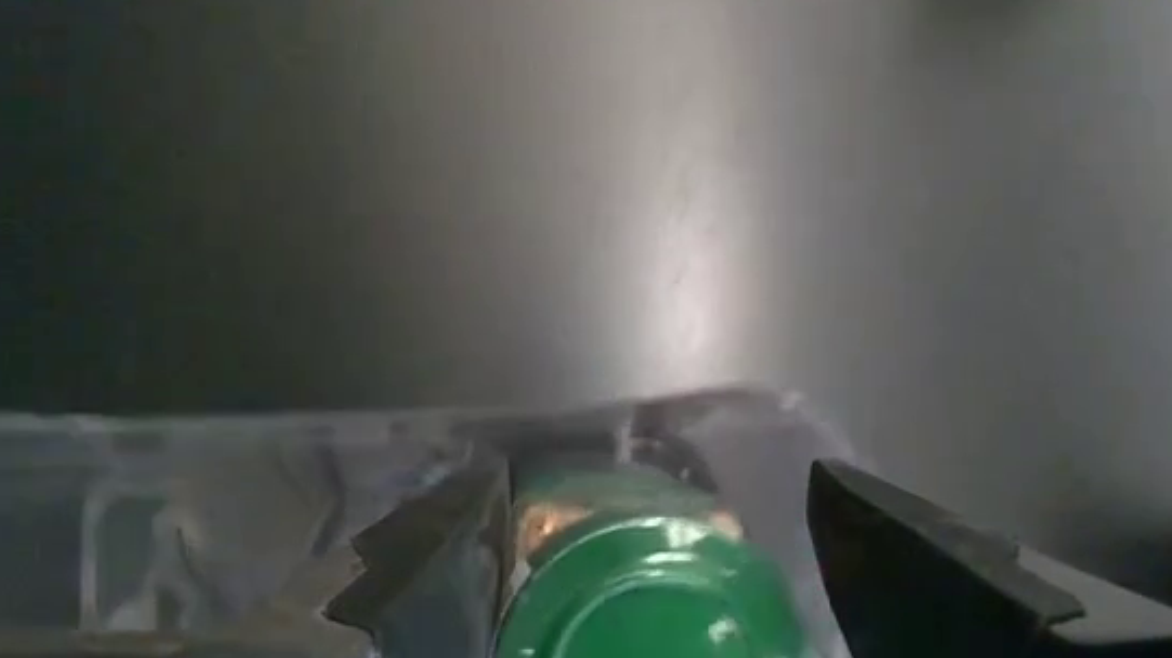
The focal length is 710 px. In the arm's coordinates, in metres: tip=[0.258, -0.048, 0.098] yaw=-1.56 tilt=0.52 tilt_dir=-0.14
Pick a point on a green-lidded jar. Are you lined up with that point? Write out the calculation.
Green-lidded jar: pixel (642, 641)
Going straight down, the gripper lands at: (666, 487)
Offset right in the picture ≈ -0.005 m
Offset up in the picture ≈ -0.020 m
Picture right, in the arm's axes = (cos(yaw), sin(yaw)) = (cos(-1.56), sin(-1.56)) = (0.011, -1.000)
Picture up, in the arm's axes = (-sin(yaw), cos(yaw)) = (1.000, 0.011)
Move = offset right × picture right + offset up × picture up = -0.005 × (0.011, -1.000) + (-0.020) × (1.000, 0.011) = (-0.020, 0.005) m
New position = tip + move = (0.258, -0.048) + (-0.020, 0.005) = (0.238, -0.043) m
Distance to move = √((-0.020)² + 0.005²) = 0.021 m
Lined up (within 0.02 m)? 0.021 ≥ 0.02, so no
